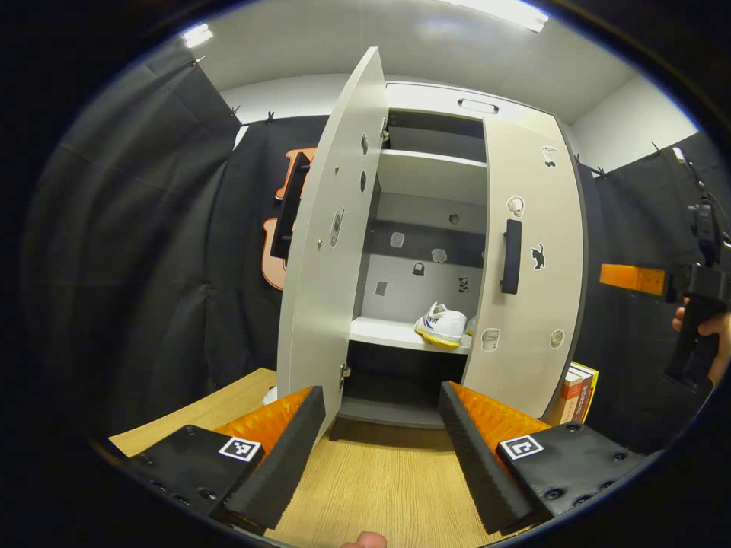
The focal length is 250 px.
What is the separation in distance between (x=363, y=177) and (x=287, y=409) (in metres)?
0.380

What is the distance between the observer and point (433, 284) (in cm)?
72.6

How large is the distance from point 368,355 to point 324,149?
0.661m

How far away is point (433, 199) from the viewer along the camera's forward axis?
73.1 centimetres

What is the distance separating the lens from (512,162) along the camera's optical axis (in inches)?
15.86

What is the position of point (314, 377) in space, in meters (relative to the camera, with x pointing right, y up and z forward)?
(-0.069, -0.152, 0.287)

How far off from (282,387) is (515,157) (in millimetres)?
619

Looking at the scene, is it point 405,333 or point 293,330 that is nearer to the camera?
point 293,330

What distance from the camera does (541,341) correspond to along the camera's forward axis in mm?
367

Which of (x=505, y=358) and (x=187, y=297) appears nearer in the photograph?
(x=505, y=358)

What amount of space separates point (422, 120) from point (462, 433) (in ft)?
2.373

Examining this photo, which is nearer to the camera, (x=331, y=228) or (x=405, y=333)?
(x=331, y=228)

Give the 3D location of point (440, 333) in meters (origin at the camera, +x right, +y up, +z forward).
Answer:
(0.135, -0.123, 0.413)

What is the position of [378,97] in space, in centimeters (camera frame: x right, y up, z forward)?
(1.9, 40.5, 36.9)

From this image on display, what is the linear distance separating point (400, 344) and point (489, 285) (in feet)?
0.690

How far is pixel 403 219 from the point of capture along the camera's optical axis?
0.747 m

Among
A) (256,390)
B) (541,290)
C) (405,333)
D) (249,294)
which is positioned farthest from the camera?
(249,294)

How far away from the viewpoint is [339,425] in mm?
506

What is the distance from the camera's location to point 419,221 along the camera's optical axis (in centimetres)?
73.8

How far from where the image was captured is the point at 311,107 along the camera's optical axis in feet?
3.469

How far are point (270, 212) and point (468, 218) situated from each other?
776mm

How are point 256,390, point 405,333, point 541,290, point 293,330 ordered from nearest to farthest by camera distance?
point 293,330
point 541,290
point 405,333
point 256,390

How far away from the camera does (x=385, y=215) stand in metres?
0.755
